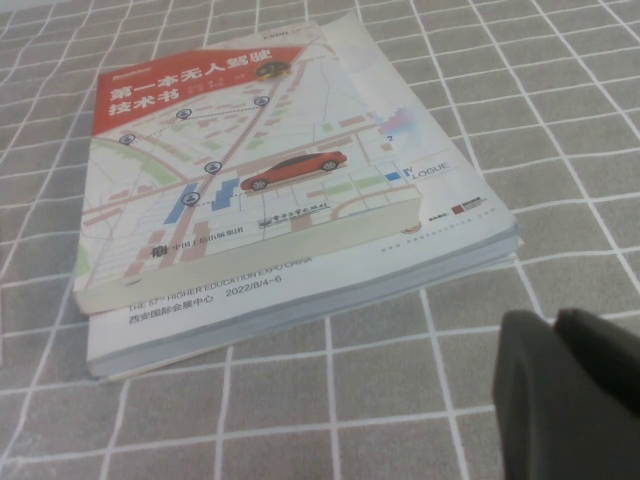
Operator: Distance, pixel (x=32, y=349) to pixel (x=349, y=113)? In millimetres, please.
Robot: Looks like 222 mm.
Operator: Looking at this photo, would you say pixel (x=562, y=221) is nearer to the camera than pixel (x=132, y=72)? Yes or no?
Robot: yes
Operator: I'd like the distance from the camera to pixel (x=182, y=433). In millimetres, please.
Robot: The depth is 255 mm.
Operator: How much distance separates the camera from pixel (x=392, y=412)? In millimetres, please.
Robot: Around 244 mm.
Operator: Distance, pixel (x=562, y=221) to pixel (x=182, y=433)? In millimetres, please.
Robot: Around 207 mm, point to point.
Operator: How much distance lies between pixel (x=207, y=353) and pixel (x=132, y=72), point to point? In millimetres, please.
Robot: I get 278 mm.
